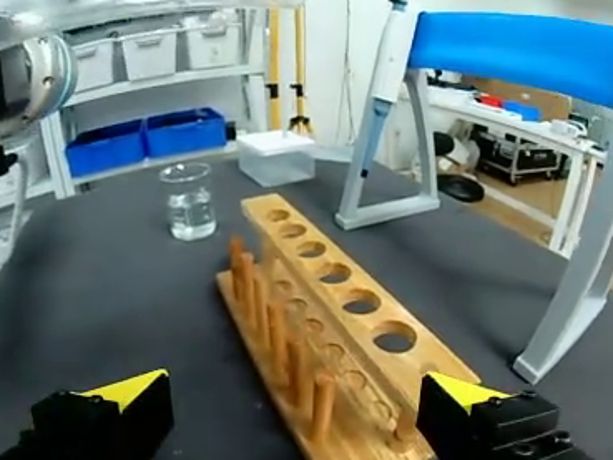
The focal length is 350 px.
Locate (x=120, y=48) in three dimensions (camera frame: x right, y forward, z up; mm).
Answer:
(-889, 1364, 897)

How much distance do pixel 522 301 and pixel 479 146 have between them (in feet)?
10.451

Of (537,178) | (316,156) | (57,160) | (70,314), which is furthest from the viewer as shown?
(537,178)

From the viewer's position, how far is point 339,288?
193mm

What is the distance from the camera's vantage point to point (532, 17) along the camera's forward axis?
0.669 ft

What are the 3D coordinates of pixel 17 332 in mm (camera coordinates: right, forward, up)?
(-296, 256, -100)

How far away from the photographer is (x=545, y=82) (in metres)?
0.205

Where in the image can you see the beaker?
(188, 198)

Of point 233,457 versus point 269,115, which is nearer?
point 233,457

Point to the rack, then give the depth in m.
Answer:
[344, 301], 0.189 m

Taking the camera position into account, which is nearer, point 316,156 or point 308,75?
point 316,156

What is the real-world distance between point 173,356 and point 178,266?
13.6cm

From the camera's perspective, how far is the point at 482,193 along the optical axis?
66.65 inches

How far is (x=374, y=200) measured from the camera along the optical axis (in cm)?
52.3

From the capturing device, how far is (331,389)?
0.488ft

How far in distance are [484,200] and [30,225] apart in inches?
110.84

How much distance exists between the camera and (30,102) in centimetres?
18.1

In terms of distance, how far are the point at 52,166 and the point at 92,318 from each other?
64.25 inches

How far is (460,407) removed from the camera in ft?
0.283
